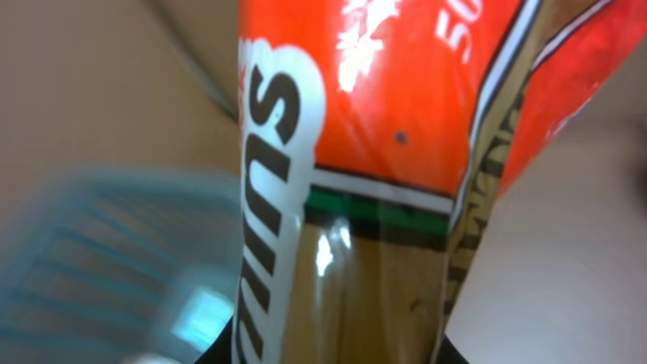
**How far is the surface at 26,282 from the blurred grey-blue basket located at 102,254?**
My estimate is 7.7 cm.

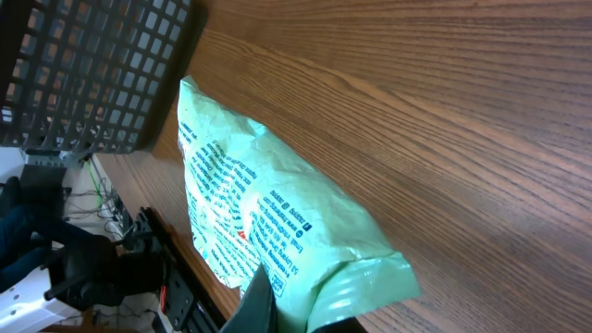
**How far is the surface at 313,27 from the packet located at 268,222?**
My estimate is 38.3 cm.

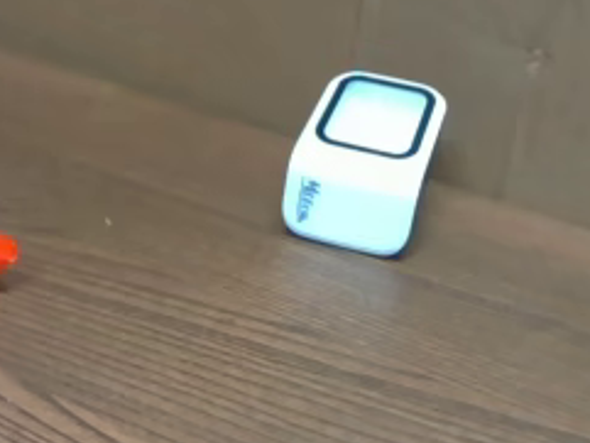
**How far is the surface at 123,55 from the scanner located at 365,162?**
My estimate is 37.0 cm.

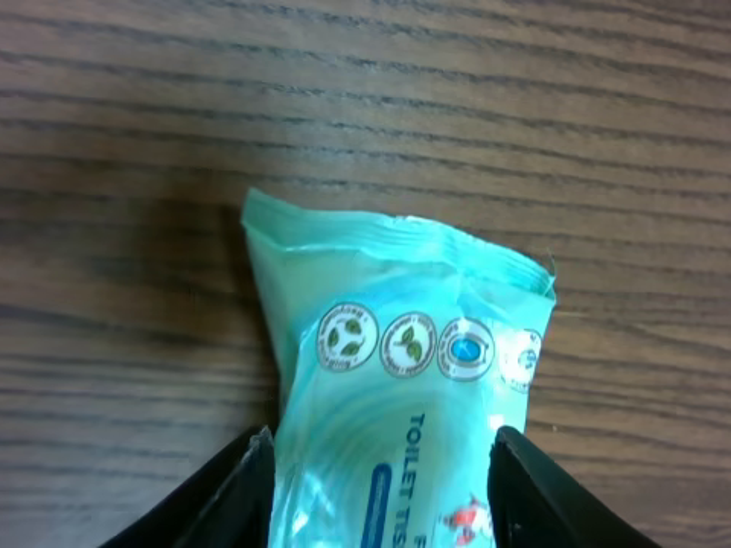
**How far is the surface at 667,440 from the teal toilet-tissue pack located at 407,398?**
My estimate is 11.6 cm.

